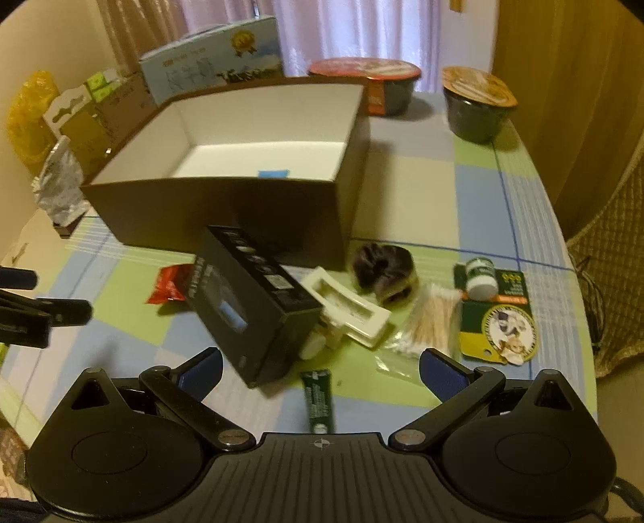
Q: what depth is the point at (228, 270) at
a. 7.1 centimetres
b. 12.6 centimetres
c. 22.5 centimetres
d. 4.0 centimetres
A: c
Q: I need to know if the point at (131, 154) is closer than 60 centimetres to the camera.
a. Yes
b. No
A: a
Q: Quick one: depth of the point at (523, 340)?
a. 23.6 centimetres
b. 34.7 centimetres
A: a
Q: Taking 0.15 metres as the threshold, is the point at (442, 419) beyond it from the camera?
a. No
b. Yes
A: a
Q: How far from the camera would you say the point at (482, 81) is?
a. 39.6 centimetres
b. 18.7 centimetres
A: a
